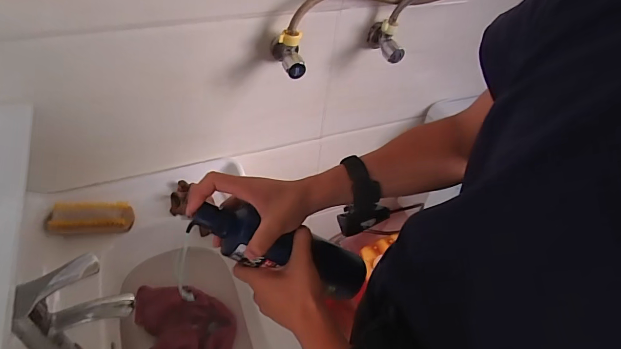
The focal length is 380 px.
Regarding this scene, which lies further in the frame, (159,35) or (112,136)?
(112,136)

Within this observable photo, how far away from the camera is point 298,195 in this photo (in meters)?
0.45

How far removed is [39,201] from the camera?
70.1cm

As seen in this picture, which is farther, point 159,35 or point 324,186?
point 159,35

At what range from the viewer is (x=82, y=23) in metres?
0.53

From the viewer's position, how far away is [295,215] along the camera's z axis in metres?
0.45

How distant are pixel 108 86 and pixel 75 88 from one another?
0.152 ft

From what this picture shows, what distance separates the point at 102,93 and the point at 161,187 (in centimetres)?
22.0

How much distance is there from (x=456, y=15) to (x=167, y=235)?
744mm

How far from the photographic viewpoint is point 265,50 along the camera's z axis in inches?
26.37

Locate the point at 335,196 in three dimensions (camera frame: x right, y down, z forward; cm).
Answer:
(3.2, 2.8, 48.0)

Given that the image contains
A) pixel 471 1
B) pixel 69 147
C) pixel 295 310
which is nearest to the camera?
pixel 295 310

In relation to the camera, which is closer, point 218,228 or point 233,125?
point 218,228

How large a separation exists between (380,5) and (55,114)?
591 millimetres

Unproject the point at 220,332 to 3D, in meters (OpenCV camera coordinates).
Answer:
(-0.158, 0.278, 0.664)

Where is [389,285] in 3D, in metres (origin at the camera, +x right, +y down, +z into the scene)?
(0.108, 0.153, 0.518)

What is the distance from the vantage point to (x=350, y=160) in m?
0.50

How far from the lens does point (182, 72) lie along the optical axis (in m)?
0.65

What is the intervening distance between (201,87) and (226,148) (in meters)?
0.16

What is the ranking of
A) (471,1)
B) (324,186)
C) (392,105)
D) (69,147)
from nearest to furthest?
(324,186), (69,147), (471,1), (392,105)

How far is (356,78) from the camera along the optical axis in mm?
805

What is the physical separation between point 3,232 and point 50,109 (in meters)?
0.24

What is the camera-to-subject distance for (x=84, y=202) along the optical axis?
0.71 m
